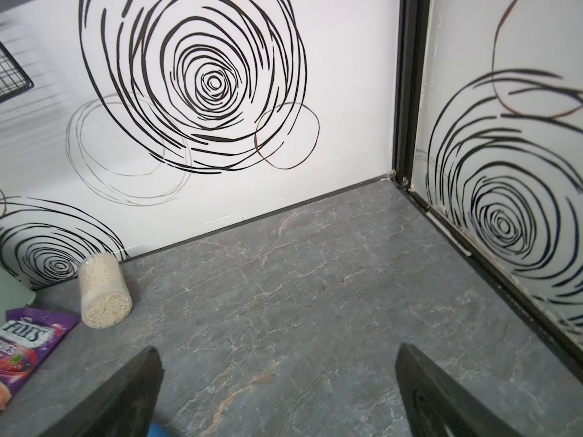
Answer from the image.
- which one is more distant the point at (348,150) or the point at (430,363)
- The point at (348,150)
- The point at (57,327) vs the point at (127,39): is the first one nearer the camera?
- Nope
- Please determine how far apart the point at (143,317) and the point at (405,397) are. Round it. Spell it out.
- Forty-one centimetres
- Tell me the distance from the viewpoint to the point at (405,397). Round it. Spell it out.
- Nine centimetres
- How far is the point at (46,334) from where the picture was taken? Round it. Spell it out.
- Thirty-eight centimetres
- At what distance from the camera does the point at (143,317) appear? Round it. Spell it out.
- Thirty-eight centimetres
